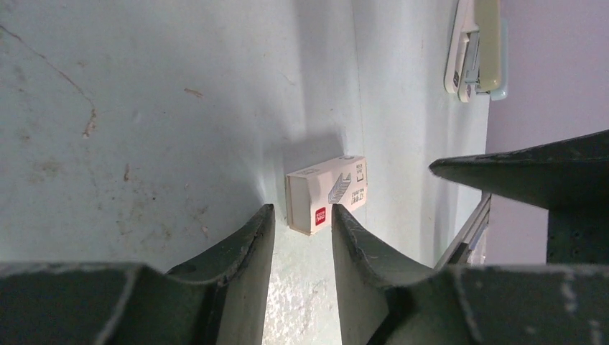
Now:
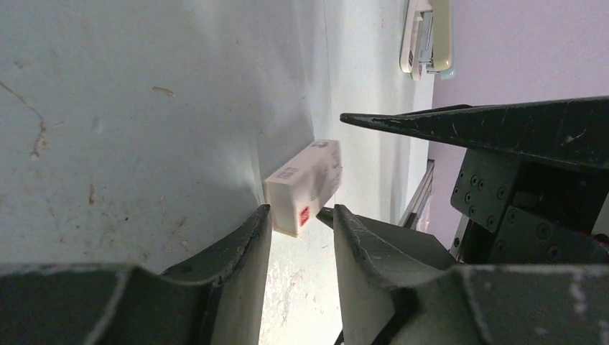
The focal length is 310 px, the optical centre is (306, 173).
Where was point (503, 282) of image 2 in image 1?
on the gripper
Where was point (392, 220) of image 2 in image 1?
[436, 247]
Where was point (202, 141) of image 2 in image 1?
[226, 140]
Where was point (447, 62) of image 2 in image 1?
[496, 81]
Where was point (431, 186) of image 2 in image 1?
[489, 217]
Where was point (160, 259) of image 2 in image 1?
[181, 240]
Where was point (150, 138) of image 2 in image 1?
[179, 131]
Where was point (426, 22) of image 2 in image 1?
[472, 42]
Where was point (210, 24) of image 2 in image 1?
[239, 39]
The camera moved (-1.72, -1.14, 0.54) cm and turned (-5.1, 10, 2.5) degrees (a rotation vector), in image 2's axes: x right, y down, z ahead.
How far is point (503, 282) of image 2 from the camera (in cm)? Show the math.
Same point in image 1: it moves with the camera, so can't triangulate
Estimated depth ≈ 3.4 cm
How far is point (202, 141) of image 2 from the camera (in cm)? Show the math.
Same point in image 1: (226, 140)
Lens distortion: small
Without the rotation = (226, 140) rotated by (5.1, -10, -2.5) degrees = (161, 114)
Shift in x = 161 - 202 = -41 px
Pixels from centre = 161 - 306 = -145 px
Depth = (focal length · move right - pixels from centre · move ahead) / shift = (310 · (-1.72) - (-145) · 0.54) / (-41) = (-533.2 - (-78.3)) / (-41) = -454.9 / (-41) = 11.1 cm
